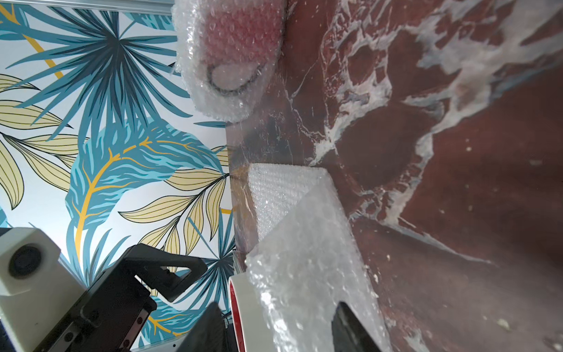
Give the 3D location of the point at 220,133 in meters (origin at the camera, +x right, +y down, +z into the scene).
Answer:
(-0.203, -0.131, 0.766)

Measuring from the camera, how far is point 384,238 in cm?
14.8

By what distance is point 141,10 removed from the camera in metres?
0.62

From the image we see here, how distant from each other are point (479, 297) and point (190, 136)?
0.75m

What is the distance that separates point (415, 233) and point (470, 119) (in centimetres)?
5.8

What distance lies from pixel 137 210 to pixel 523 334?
83.1cm

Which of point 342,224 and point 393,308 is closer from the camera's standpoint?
point 393,308

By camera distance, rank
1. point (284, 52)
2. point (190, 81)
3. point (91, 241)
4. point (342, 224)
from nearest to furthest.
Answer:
point (342, 224) < point (190, 81) < point (284, 52) < point (91, 241)

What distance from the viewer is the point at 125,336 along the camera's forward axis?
203 mm

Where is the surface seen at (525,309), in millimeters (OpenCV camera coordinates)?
(89, 46, 87)

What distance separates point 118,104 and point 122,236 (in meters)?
0.37

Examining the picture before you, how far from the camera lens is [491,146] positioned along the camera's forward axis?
9.1 cm

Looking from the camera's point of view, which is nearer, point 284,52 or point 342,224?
point 342,224

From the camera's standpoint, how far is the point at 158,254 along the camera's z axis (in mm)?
216

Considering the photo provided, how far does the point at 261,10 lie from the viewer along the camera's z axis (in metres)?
0.21

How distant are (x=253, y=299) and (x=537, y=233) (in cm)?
18.7

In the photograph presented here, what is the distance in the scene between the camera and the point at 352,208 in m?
0.17

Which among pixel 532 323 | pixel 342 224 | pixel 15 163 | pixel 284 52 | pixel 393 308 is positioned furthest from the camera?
pixel 15 163

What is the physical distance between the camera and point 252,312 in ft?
0.65

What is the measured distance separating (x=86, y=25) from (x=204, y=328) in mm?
813

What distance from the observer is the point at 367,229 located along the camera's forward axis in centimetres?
16.1

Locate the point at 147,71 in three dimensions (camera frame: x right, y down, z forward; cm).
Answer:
(-38.3, -27.8, 66.0)

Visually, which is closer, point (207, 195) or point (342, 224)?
point (342, 224)
